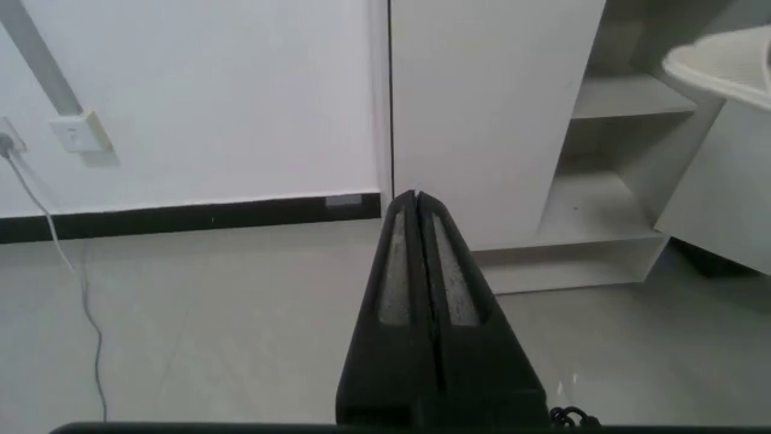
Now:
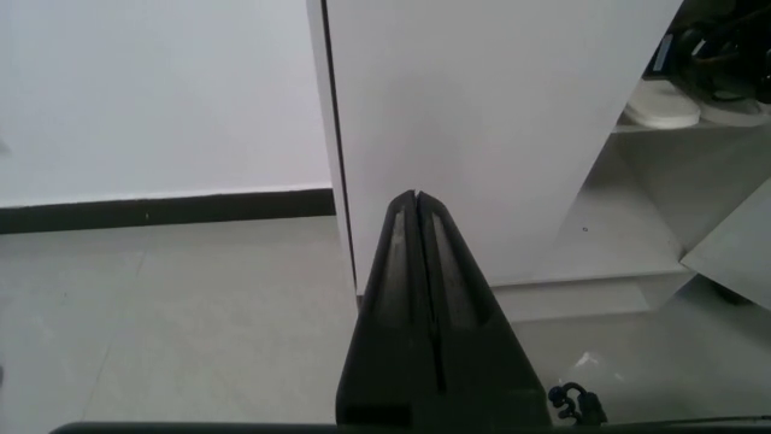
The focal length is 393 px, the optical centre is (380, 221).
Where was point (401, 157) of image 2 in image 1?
[432, 131]
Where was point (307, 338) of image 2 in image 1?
[350, 307]
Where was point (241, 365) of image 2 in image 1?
[297, 329]
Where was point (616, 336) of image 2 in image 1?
[603, 301]
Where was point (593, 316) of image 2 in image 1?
[583, 287]
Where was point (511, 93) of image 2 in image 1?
[501, 84]
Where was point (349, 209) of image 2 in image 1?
[396, 173]
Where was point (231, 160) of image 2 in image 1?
[287, 170]
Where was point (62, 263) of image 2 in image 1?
[143, 258]
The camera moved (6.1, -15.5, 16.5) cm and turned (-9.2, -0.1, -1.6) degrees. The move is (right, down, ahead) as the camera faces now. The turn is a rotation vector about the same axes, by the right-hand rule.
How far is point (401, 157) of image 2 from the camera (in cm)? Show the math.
In image 1: (432, 131)
Lens distortion: small
Without the rotation = (432, 131) rotated by (9.2, 0.1, 1.6) degrees = (439, 63)
Disparity in y = 63 - 157 = -94 px
Pixels from centre = 63 - 221 = -158 px
Depth = (focal length * move down - pixels from centre * move ahead) / disparity = (393 * (-15.5) - (-158) * 16.5) / (-94) = (-6091.5 - (-2607)) / (-94) = -3484.5 / (-94) = 37.1 cm
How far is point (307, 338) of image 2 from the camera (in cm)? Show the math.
In image 1: (350, 307)
Lens distortion: small
Without the rotation = (350, 307) rotated by (9.2, 0.1, 1.6) degrees = (350, 242)
Disparity in y = 242 - 338 = -96 px
Pixels from centre = 242 - 221 = 21 px
Depth = (focal length * move down - pixels from centre * move ahead) / disparity = (393 * (-15.5) - 21 * 16.5) / (-96) = (-6091.5 - 346.5) / (-96) = -6438 / (-96) = 67.1 cm
